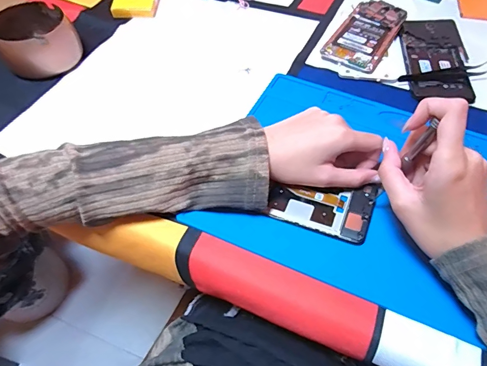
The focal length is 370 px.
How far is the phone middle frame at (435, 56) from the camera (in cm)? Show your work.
Opposite edges: (441, 19), (441, 97)
Real size ≈ 9.8 cm
Size in pixels = 97 - 19 = 78 px
Depth = focal length × real size / size in pixels = 370 × 9.8 / 78 = 46.5 cm
